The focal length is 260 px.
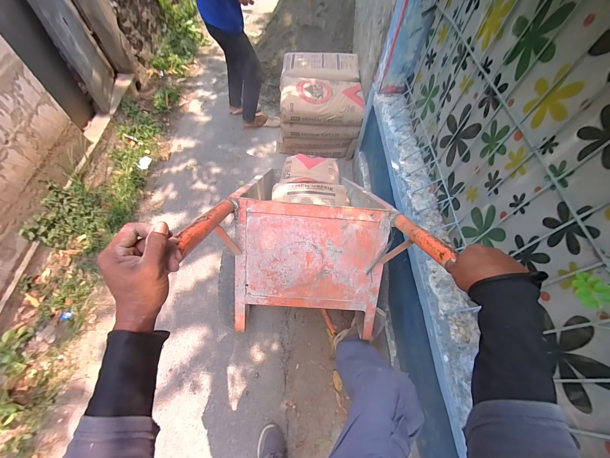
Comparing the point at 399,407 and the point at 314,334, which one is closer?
the point at 399,407

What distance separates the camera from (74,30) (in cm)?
162.8

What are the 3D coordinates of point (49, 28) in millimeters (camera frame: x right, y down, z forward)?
(-1418, -1111, 1426)

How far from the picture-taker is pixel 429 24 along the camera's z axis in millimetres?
1083

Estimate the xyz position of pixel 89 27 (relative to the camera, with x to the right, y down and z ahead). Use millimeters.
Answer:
(-1503, -1403, 1792)

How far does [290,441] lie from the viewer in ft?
3.77

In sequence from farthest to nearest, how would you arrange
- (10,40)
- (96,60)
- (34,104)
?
(96,60) > (34,104) > (10,40)

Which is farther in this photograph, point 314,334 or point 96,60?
point 96,60

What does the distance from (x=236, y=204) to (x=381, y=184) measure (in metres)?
0.92

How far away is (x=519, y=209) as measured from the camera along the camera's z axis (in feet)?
2.21

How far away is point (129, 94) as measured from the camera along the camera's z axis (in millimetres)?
2048

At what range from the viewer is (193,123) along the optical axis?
2.10 meters

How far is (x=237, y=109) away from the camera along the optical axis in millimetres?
2080

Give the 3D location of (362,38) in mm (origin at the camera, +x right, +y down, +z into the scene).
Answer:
(398, -1327, 1794)

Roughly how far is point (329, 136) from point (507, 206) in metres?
1.26

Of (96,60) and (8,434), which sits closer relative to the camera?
(8,434)

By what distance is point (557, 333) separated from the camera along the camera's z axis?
0.57m

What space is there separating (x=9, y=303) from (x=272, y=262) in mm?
1493

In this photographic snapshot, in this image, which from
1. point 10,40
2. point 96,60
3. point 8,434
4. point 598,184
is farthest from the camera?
point 96,60

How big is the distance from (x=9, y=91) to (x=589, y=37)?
216.1 cm

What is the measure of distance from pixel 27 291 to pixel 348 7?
2.80 m

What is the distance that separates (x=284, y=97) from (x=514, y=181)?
133.7cm

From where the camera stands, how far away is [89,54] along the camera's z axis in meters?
1.75
